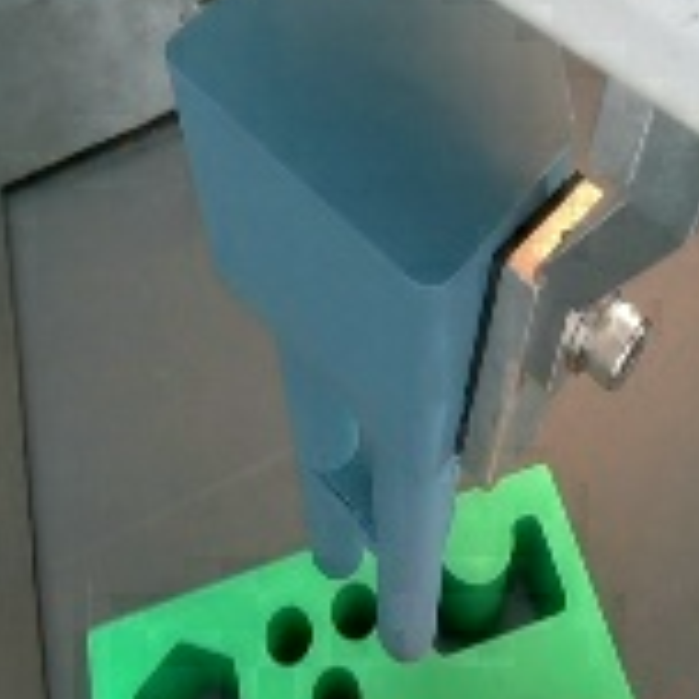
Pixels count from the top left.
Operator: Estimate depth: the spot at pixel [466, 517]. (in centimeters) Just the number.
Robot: 34.0
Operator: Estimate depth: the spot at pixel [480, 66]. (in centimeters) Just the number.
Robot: 13.3
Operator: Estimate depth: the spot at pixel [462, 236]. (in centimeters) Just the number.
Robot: 12.0
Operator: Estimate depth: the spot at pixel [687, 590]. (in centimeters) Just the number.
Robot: 36.7
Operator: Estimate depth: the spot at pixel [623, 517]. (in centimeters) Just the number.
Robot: 38.8
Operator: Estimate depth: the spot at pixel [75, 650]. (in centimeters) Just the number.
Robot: 37.7
